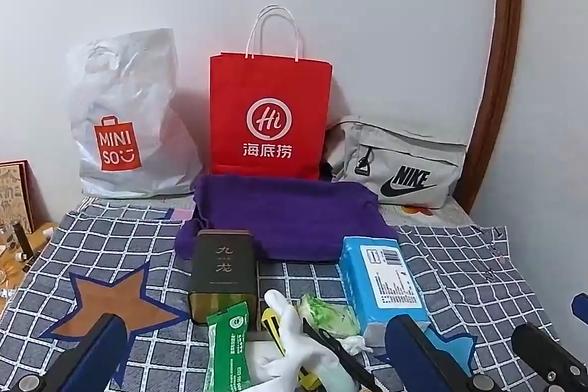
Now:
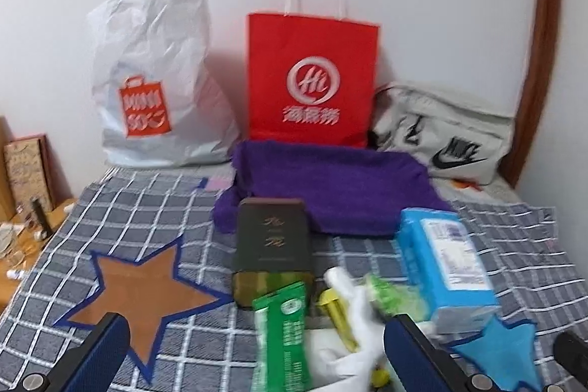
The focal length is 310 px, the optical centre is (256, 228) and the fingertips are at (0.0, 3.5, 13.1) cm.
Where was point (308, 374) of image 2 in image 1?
[248, 377]
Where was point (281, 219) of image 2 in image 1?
[231, 249]
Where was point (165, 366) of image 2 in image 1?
[133, 371]
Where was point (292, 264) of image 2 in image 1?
[239, 287]
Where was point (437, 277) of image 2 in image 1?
[370, 297]
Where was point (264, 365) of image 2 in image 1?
[213, 370]
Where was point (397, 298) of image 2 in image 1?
[330, 316]
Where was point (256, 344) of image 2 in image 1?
[208, 353]
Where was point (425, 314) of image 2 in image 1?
[358, 329]
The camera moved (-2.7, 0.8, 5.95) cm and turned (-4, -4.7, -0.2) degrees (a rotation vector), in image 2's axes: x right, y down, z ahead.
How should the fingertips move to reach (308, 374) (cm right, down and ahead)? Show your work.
In image 1: (248, 377)
Lens distortion: too large to triangulate
Depth by eye ≈ 22.7 cm
Right of the camera ≈ 4.2 cm
Down from the camera ≈ 11.7 cm
From the fingertips = (right, down, depth) - fingertips = (4.2, 11.7, 22.7) - (0.0, 3.5, 13.1) = (4.2, 8.2, 9.6) cm
Between the fingers? no
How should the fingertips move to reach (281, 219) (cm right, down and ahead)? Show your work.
In image 1: (231, 249)
Lens distortion: small
Corrected for the turn = (231, 249) rotated by (4, 4.7, 0.2) degrees = (256, 227)
Disparity in x = 256 - 281 = -25 px
Pixels from centre = 256 - 256 = 0 px
Depth = (focal length · move right - pixels from centre · move ahead) / disparity = (310 · (-2.7) - 0 · 5.95) / (-25) = (-837 - 0) / (-25) = -837 / (-25) = 33.5 cm
Right of the camera = (x - centre x) · depth / focal length = (281 - 256) · 33.5 / 310 = 2.7 cm
Down from the camera = (y - centre y) · depth / focal length = (219 - 228) · 33.5 / 310 = -1.0 cm
From the fingertips = (right, down, depth) - fingertips = (2.7, -1.0, 33.5) - (0.0, 3.5, 13.1) = (2.7, -4.5, 20.4) cm
Between the fingers? no
